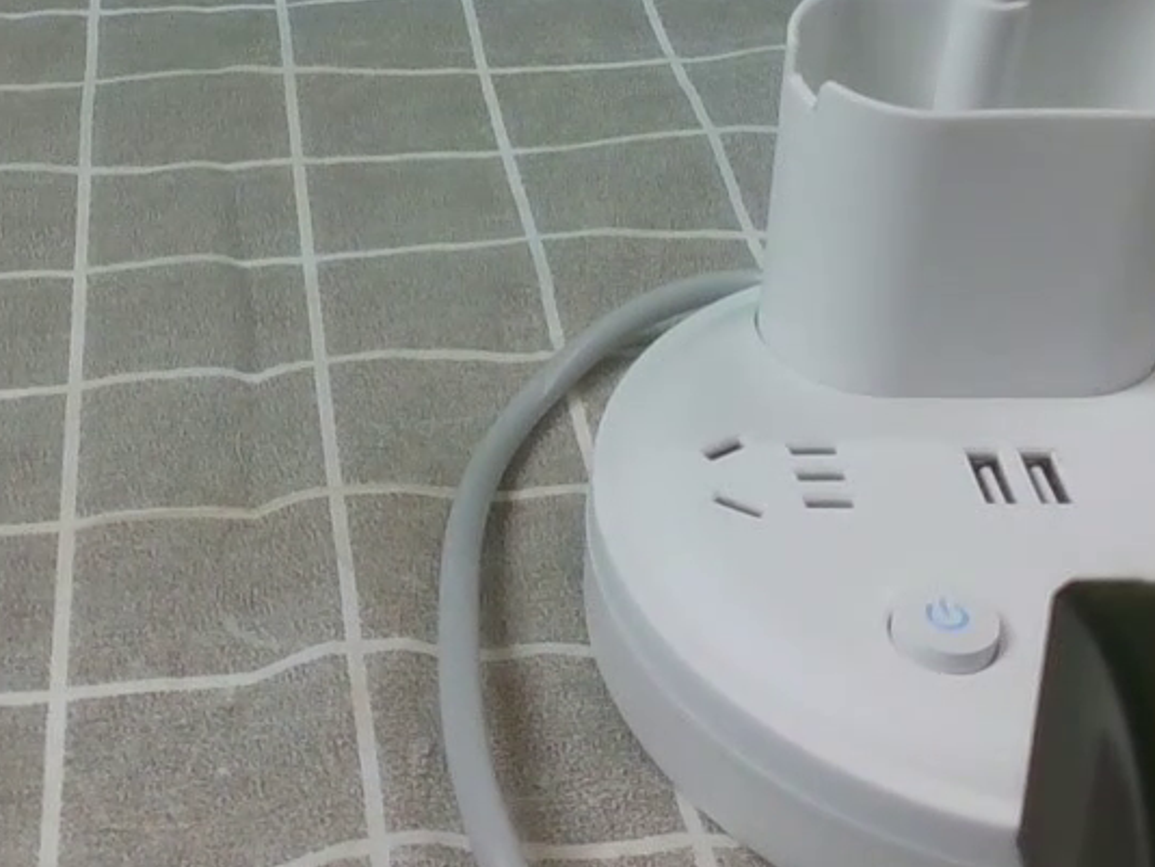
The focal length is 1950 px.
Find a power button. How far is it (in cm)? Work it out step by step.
Pixel: (944, 630)
Endpoints: (891, 610), (997, 654)
Apparent size = sqrt((997 - 891)^2 + (654 - 610)^2) = 115 px
True size ≈ 1.6 cm
Distance = focal length * true size / apparent size = 1950 * 1.6 / 115 = 27.1 cm
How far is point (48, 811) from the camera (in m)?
0.29
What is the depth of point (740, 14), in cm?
50.3
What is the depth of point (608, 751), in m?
0.30
